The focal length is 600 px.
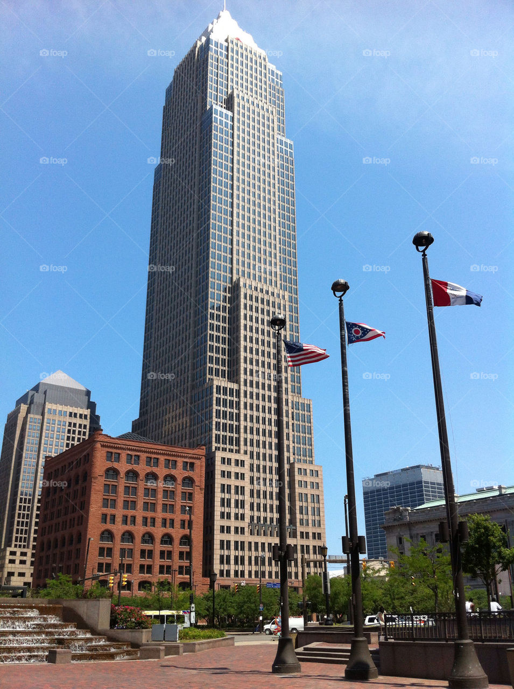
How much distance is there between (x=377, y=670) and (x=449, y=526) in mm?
5731

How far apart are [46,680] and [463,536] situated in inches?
546

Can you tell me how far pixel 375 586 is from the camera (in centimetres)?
7731

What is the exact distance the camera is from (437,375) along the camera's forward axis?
2031 centimetres

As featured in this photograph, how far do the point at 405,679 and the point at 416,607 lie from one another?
4726 cm

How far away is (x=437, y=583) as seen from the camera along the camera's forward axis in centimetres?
5744

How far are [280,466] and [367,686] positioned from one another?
9.90 meters

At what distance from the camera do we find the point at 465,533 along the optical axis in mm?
17812

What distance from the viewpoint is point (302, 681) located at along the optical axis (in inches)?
762

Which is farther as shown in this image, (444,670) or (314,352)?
(314,352)

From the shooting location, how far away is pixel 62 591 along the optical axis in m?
70.9

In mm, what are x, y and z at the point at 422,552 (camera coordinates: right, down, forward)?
(19489, 24536, 70750)

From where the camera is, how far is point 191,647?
1316 inches

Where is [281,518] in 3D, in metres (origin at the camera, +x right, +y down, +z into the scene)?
(1.07, 7.50, 25.92)

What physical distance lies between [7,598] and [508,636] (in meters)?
25.4

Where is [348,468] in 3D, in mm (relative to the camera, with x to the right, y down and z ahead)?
(3539, 4778, 23203)

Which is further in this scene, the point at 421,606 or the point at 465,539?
the point at 421,606

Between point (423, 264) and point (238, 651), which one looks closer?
point (423, 264)

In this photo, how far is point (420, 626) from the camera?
2144 cm

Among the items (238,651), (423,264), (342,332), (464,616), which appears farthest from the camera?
(238,651)

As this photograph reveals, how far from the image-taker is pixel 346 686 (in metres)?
17.7

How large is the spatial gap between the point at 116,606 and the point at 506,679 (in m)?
22.3

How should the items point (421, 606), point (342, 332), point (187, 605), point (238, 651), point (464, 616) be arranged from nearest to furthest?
point (464, 616) → point (342, 332) → point (238, 651) → point (421, 606) → point (187, 605)
